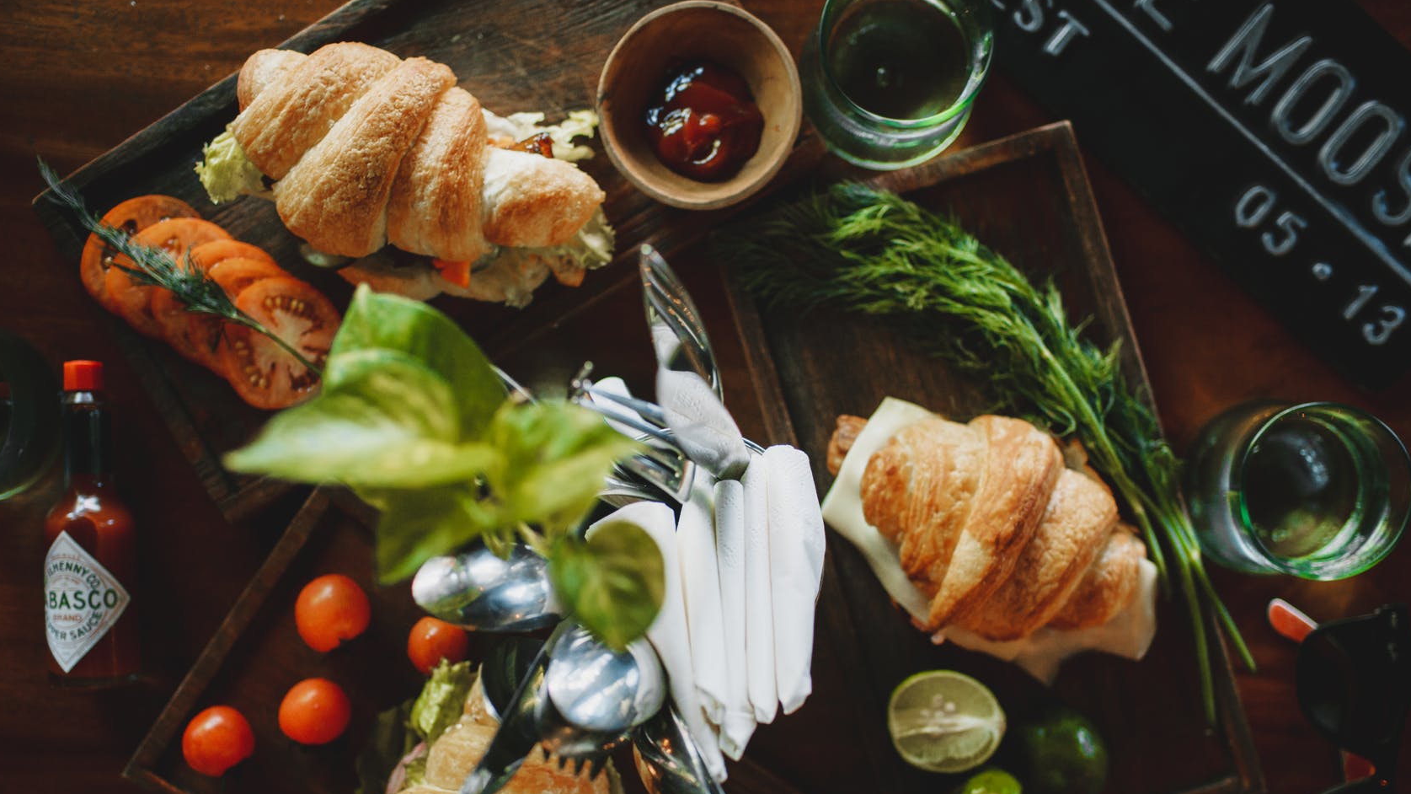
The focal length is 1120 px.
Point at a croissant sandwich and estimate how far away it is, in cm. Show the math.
Pixel: (410, 174)
Opposite edges: (239, 115), (610, 244)
Span in the image = sqrt((610 - 239)^2 + (244 - 115)^2) = 393 px
Actual span: about 15.7 cm
Distance from the camera = focal length * actual span / span in the image = 1120 * 15.7 / 393 = 44.7 cm
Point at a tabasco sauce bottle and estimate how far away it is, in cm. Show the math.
Pixel: (89, 547)
Opposite edges: (82, 360), (93, 684)
Span in the image = sqrt((93 - 82)^2 + (684 - 360)^2) = 324 px
Actual span: about 14.5 cm
Distance from the camera = focal length * actual span / span in the image = 1120 * 14.5 / 324 = 50.1 cm
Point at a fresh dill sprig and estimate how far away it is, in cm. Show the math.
Pixel: (989, 351)
Opposite edges: (793, 203), (1250, 660)
Span in the image = sqrt((1250 - 793)^2 + (660 - 203)^2) = 646 px
Actual span: about 29.3 cm
Distance from the camera = focal length * actual span / span in the image = 1120 * 29.3 / 646 = 50.8 cm
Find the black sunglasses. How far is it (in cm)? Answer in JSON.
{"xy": [1370, 748], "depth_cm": 52.3}
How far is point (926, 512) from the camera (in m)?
0.474
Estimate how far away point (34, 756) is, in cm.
53.7
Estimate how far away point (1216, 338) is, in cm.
53.4
